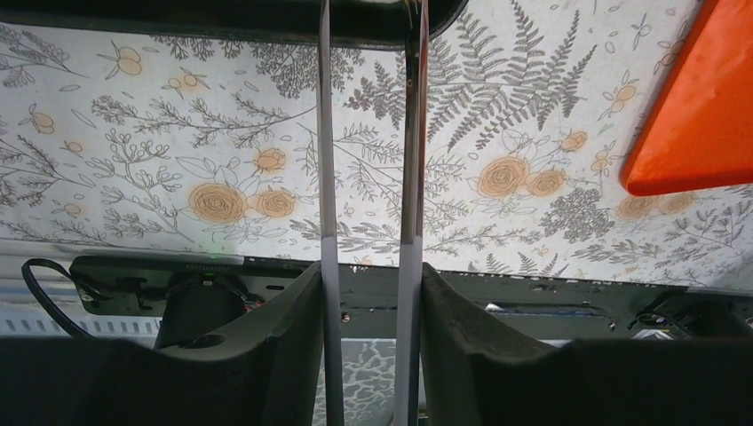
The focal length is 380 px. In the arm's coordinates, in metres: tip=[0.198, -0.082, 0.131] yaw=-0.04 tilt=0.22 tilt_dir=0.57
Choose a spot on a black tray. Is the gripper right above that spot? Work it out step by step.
Black tray: at (278, 21)
Spot straight below the gripper: (372, 265)
Error right in the image ≈ -0.028 m
Error up in the image ≈ 0.058 m
Image right, in the arm's axes = (cos(yaw), sin(yaw)) = (cos(-0.04), sin(-0.04)) = (0.999, -0.040)
Image up, in the arm's axes = (-sin(yaw), cos(yaw)) = (0.040, 0.999)
Move = error right × image right + error up × image up = -0.028 × (0.999, -0.040) + 0.058 × (0.040, 0.999) = (-0.026, 0.059) m
New position = tip + move = (0.198, -0.082) + (-0.026, 0.059) = (0.172, -0.023) m
Distance to move = √((-0.026)² + 0.059²) = 0.064 m
Lined up (within 0.02 m)? 0.064 ≥ 0.02, so no
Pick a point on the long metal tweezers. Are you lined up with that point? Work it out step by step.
Long metal tweezers: at (414, 148)
Spot straight below the gripper: (372, 265)
Error right in the image ≈ 0.015 m
Error up in the image ≈ 0.047 m
Image right, in the arm's axes = (cos(yaw), sin(yaw)) = (cos(-0.04), sin(-0.04)) = (0.999, -0.040)
Image up, in the arm's axes = (-sin(yaw), cos(yaw)) = (0.040, 0.999)
Move = error right × image right + error up × image up = 0.015 × (0.999, -0.040) + 0.047 × (0.040, 0.999) = (0.017, 0.046) m
New position = tip + move = (0.198, -0.082) + (0.017, 0.046) = (0.215, -0.036) m
Distance to move = √(0.017² + 0.046²) = 0.049 m
Lined up (within 0.02 m)? 0.049 ≥ 0.02, so no
